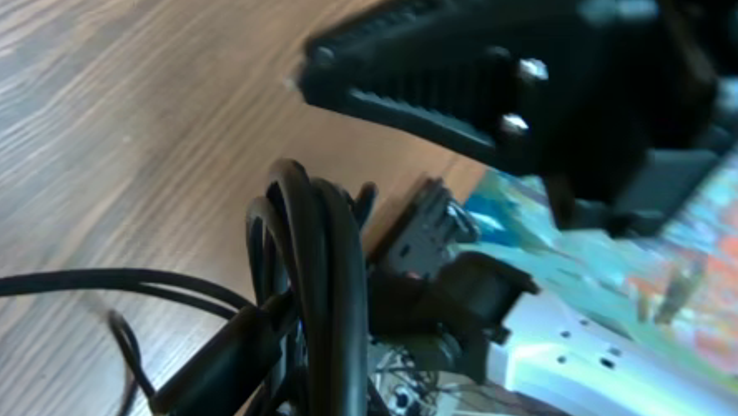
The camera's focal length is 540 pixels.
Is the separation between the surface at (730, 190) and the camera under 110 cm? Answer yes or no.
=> Yes.
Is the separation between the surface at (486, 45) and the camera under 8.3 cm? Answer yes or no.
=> No.
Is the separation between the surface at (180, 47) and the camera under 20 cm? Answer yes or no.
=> No.
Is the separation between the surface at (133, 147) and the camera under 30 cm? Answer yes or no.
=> No.
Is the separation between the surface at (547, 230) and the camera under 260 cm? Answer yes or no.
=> Yes.
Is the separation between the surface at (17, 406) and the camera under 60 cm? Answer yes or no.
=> Yes.
